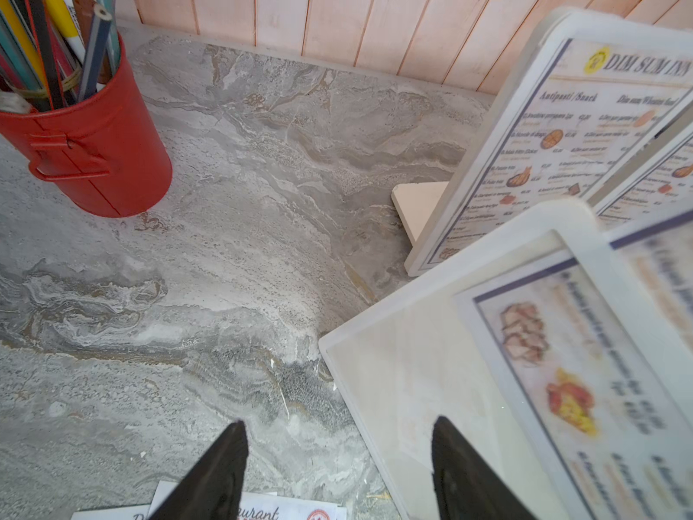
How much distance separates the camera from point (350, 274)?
0.30 m

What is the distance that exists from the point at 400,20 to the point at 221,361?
42.9 centimetres

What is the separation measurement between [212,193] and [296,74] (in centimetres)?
18.9

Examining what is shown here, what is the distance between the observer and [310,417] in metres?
0.25

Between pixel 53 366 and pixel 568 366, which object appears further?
pixel 53 366

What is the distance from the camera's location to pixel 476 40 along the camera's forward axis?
0.41 m

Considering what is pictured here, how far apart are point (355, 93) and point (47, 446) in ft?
1.44

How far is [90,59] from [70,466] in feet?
0.82

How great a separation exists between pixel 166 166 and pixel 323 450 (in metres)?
0.28

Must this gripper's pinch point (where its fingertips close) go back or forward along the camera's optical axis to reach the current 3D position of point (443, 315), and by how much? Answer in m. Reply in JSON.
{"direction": "forward", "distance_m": 0.059}

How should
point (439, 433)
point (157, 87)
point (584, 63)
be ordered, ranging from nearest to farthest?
1. point (439, 433)
2. point (584, 63)
3. point (157, 87)

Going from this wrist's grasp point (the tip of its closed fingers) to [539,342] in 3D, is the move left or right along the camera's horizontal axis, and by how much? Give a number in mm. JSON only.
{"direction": "right", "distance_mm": 81}

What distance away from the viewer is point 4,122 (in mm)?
158

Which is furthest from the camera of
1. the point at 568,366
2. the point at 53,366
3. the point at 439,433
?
the point at 53,366

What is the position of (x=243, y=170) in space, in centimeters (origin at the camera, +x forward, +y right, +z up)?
(31.0, -11.1, 8.9)

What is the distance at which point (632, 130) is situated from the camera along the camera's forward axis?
23.1cm

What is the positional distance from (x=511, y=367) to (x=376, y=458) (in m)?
0.17

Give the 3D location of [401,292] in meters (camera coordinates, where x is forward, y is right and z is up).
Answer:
(0.172, 0.032, -0.018)

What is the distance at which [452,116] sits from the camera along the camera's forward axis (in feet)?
1.37

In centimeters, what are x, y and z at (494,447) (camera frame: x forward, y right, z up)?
(14.9, 7.5, -9.0)

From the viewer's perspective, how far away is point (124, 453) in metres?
0.21

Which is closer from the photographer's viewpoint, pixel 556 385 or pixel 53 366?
pixel 556 385

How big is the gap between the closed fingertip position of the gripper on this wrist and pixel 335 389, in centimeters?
17.9

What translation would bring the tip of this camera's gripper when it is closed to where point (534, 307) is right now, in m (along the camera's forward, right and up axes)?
(0.024, 0.078, 0.034)

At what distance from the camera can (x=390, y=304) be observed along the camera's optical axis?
0.594 ft

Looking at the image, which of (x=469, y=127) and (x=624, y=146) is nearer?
(x=624, y=146)

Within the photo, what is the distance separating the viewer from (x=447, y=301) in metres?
0.15
